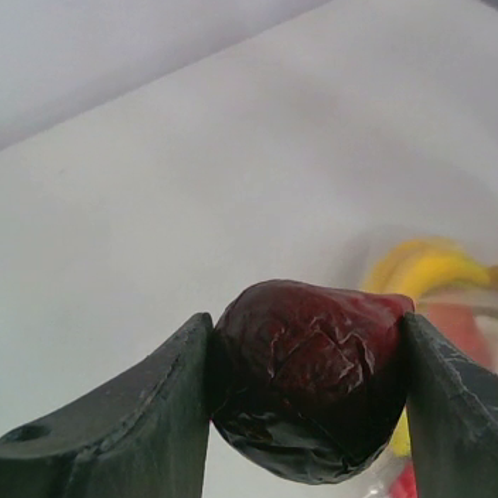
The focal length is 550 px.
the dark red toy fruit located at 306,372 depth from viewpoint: 11.2 centimetres.
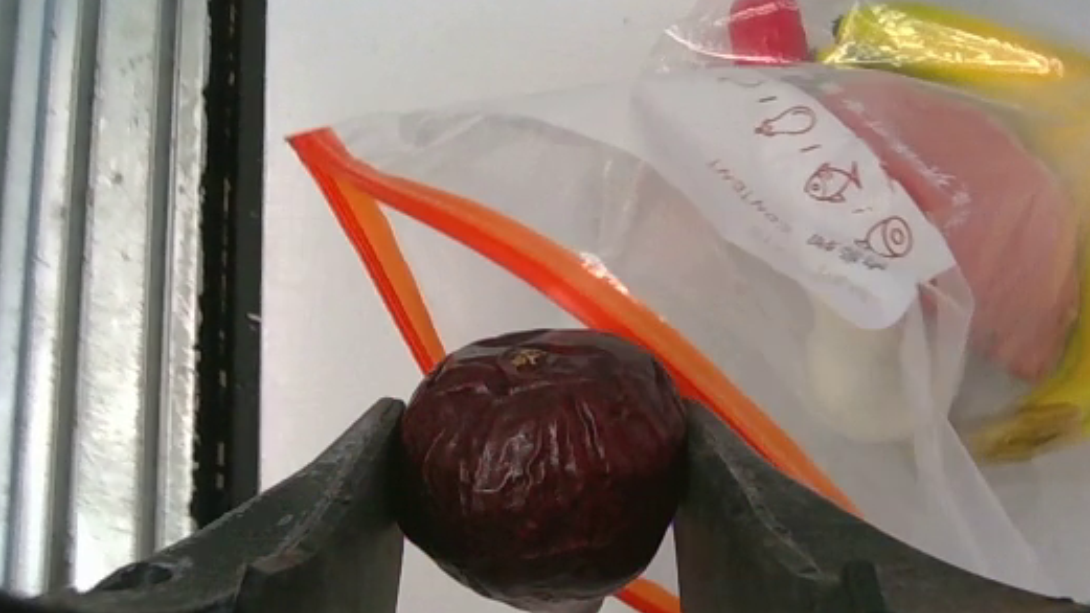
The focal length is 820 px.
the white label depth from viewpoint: 18.7 centimetres.
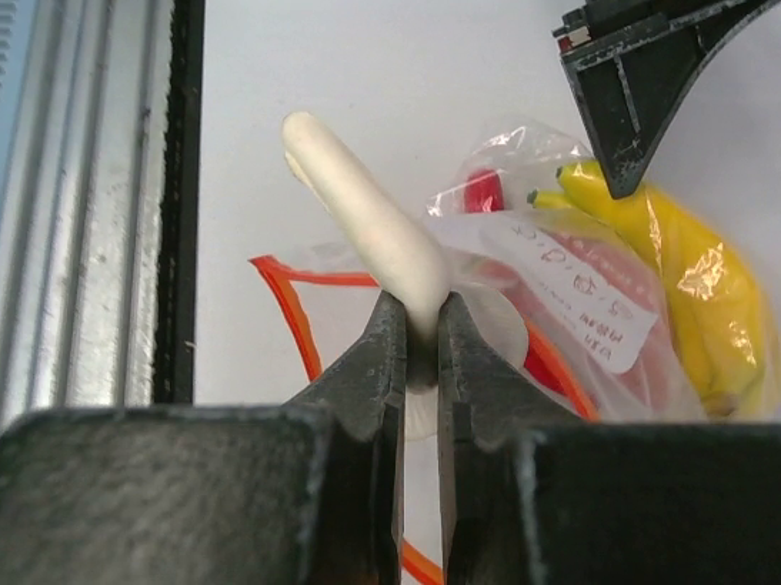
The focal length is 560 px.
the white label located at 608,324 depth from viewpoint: 31.7 centimetres.
